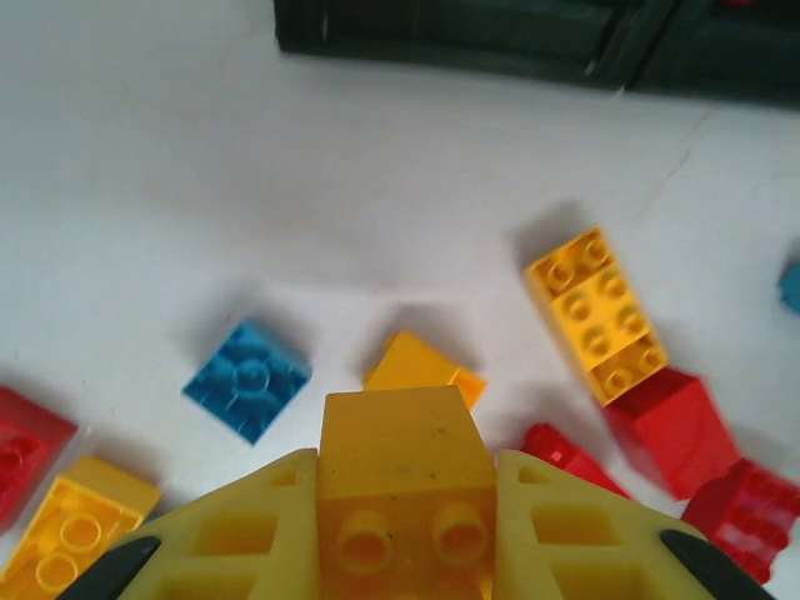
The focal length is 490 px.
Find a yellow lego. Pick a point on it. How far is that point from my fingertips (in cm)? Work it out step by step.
Where the fingertips would meet: at (408, 482), depth: about 9.4 cm
Yellow lego: at (400, 438), depth: about 8.9 cm
Ahead = object depth - fingertip depth = 8.9 - 9.4 = -0.5 cm
Right of the fingertips: about -0.2 cm
Down from the fingertips: about -1.0 cm
Total distance = sqrt(ahead^2 + right^2 + down^2) = sqrt((-0.5)^2 + (-0.2)^2 + (-1.0)^2) = 1.1 cm
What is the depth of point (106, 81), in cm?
17.8
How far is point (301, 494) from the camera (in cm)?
7.5
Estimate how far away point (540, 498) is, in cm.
7.3
